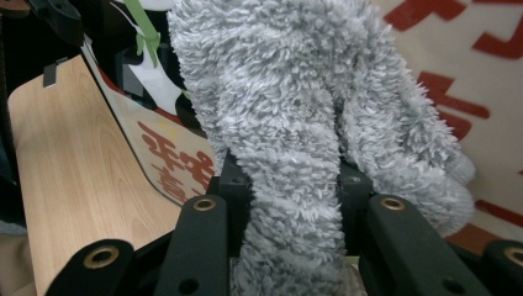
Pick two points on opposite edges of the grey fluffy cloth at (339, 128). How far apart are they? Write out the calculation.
True size ≈ 6.9 cm
Endpoints: (217, 159), (432, 106)
Apparent size = √((432 - 217)² + (159 - 106)²) = 221 px
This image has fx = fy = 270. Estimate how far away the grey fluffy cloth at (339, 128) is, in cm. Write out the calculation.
Depth = focal length × true size / apparent size = 270 × 6.9 / 221 = 8.4 cm
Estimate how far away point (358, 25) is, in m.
0.069
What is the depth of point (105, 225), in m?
0.316
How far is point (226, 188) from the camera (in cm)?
7.7
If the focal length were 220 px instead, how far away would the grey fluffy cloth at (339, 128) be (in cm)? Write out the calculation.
Depth = focal length × true size / apparent size = 220 × 6.9 / 221 = 6.9 cm
